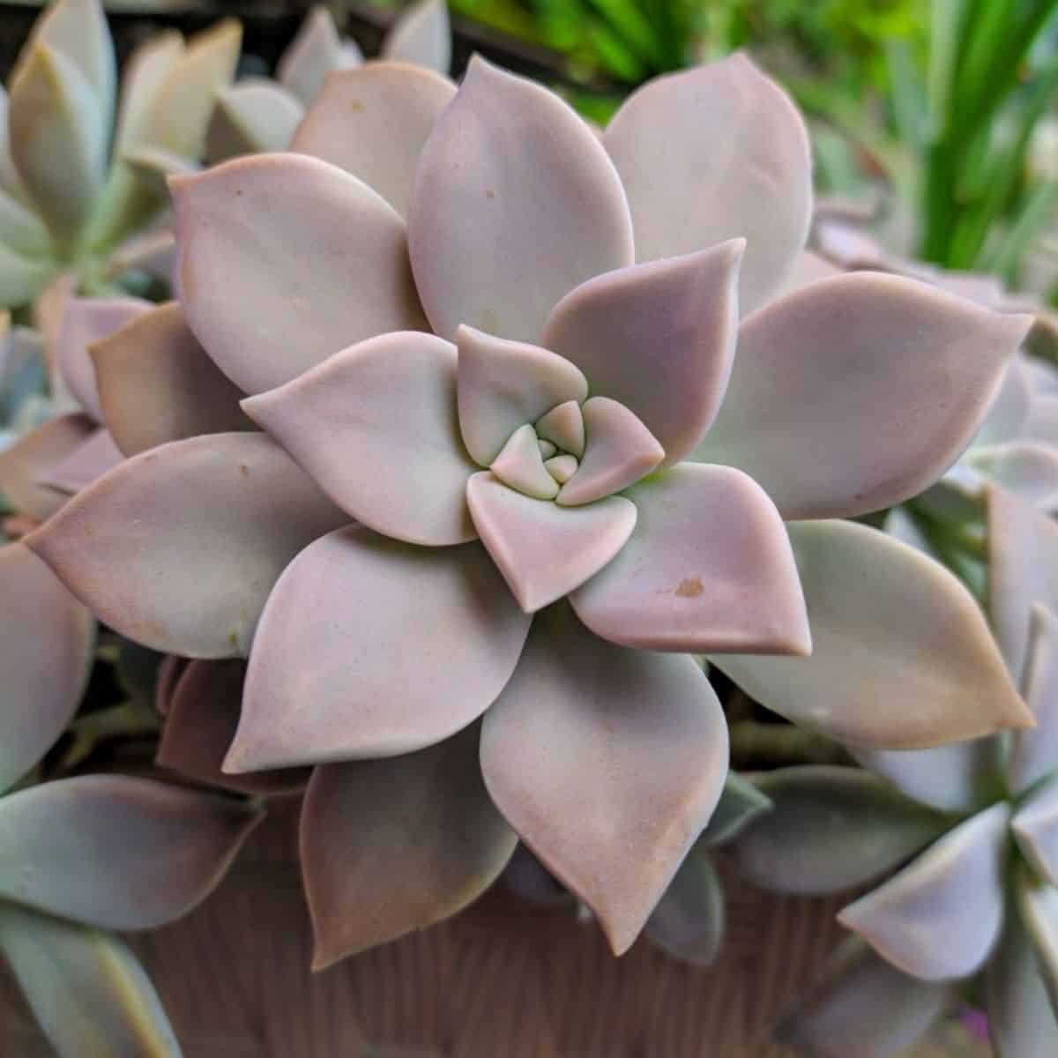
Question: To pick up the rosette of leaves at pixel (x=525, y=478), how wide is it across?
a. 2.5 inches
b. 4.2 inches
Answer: b

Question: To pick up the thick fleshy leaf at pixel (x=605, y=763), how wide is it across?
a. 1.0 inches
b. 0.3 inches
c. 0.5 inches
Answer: a

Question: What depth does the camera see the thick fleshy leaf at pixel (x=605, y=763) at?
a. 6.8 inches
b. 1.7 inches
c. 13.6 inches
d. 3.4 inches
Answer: a

